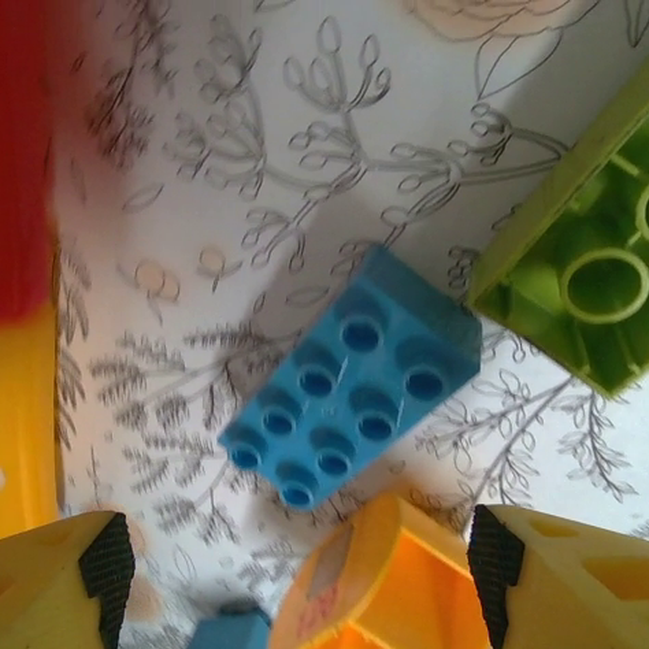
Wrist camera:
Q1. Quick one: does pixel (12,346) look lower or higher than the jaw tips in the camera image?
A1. Higher

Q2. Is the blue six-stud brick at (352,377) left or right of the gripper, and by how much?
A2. 1.2 centimeters to the right

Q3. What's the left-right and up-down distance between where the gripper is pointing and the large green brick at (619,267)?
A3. 5.4 centimeters to the right, 4.3 centimeters up

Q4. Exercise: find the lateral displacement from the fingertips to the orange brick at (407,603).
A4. 2.6 centimeters to the right

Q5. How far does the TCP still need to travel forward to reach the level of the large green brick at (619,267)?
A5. 1.6 centimeters

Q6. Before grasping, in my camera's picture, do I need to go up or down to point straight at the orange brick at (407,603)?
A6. Down

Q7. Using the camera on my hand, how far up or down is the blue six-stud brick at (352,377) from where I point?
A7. 1.3 centimeters up

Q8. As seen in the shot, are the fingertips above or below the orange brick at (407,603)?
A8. Above

